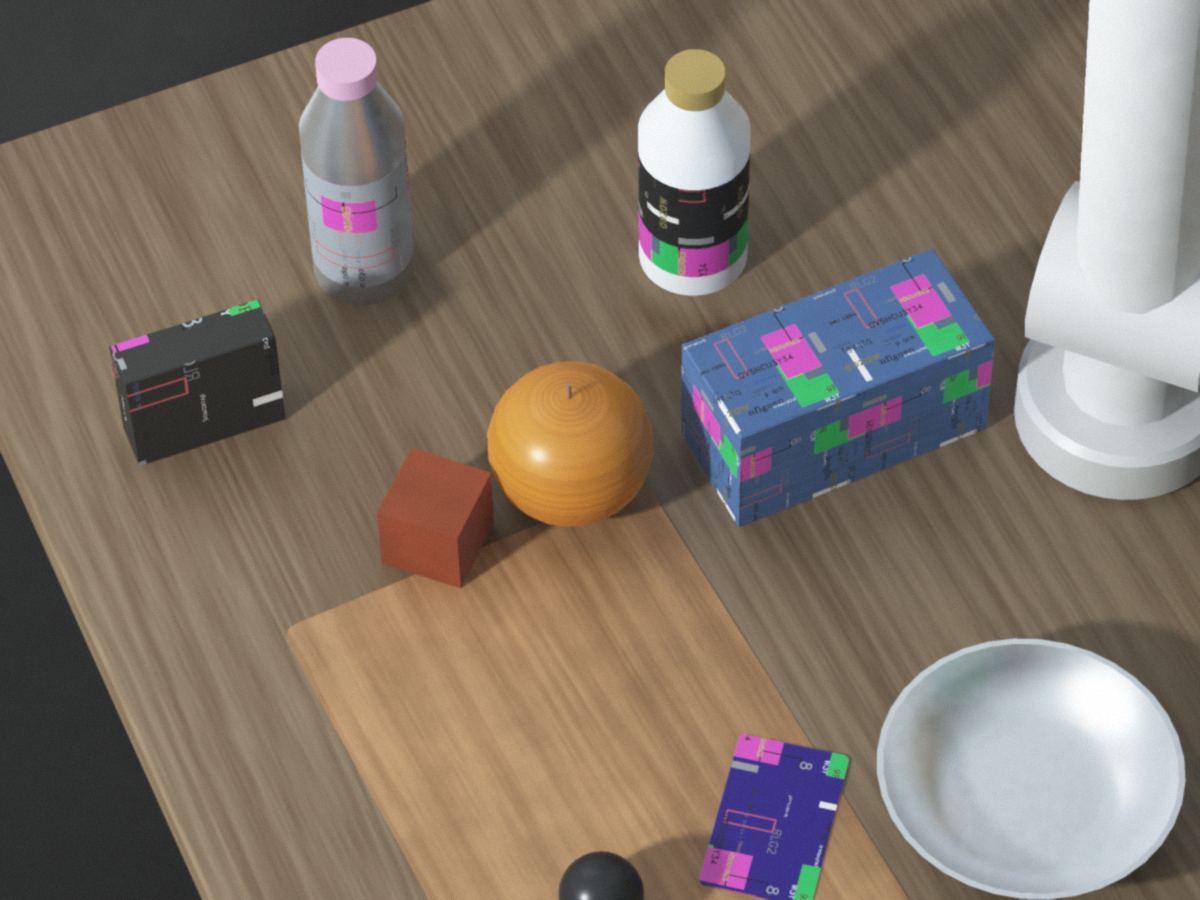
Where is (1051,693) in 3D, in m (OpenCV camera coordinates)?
(0.217, 0.117, 1.982)

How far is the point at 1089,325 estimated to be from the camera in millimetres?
1986

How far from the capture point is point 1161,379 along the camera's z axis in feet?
6.557

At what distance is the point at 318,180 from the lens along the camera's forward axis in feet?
6.815

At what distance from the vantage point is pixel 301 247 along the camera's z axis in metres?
2.171

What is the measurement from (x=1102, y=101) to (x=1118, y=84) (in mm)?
22

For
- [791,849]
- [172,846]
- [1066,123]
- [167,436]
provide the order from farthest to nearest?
[172,846]
[1066,123]
[167,436]
[791,849]

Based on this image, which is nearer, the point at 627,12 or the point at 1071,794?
the point at 1071,794

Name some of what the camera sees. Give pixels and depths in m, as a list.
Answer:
- box (198, 382): 2.052 m

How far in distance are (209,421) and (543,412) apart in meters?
0.183

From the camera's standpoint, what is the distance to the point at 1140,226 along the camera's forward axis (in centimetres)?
190.4

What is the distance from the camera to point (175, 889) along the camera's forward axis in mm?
2661

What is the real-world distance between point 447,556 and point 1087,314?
33.2cm

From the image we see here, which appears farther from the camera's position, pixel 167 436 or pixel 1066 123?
pixel 1066 123

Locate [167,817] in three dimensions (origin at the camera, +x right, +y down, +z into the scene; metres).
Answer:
(-0.208, 0.177, 1.984)

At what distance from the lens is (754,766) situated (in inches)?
77.70

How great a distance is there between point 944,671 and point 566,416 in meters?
0.221

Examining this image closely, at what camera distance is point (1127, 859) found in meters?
1.917
